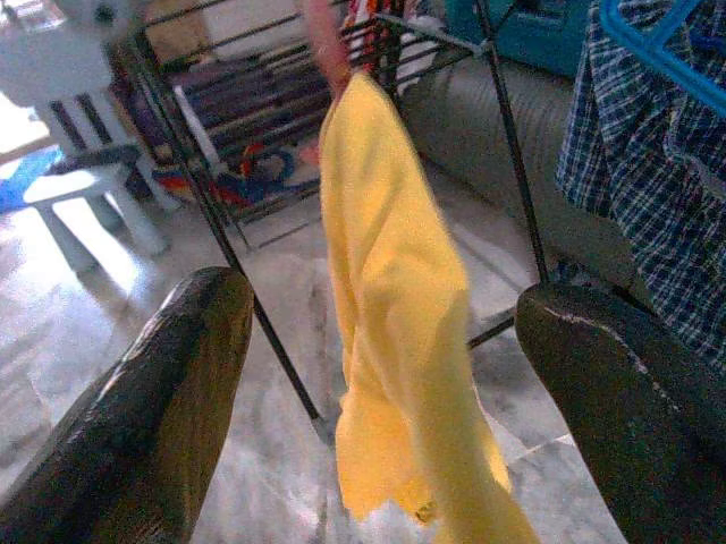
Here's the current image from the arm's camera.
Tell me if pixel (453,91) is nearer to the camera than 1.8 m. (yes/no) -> yes
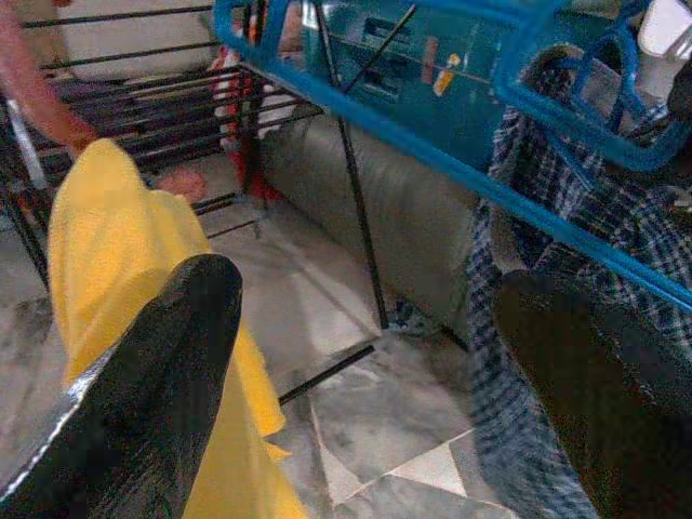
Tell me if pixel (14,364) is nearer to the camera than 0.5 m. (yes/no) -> no
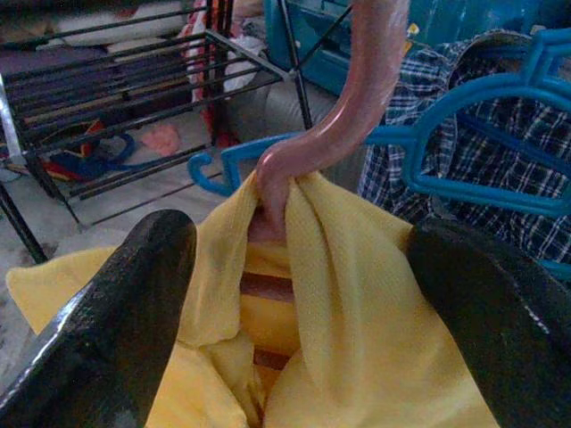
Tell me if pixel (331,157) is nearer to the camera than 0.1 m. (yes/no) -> yes
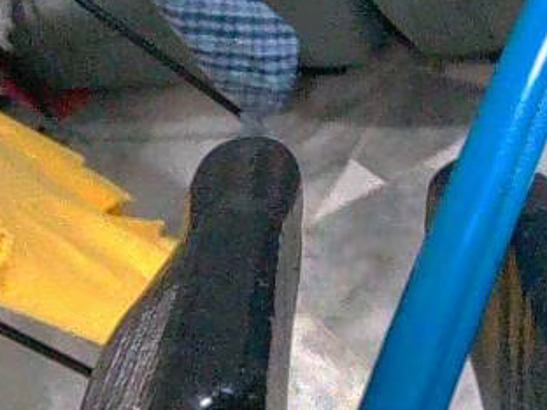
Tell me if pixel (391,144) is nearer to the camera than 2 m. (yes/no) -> yes
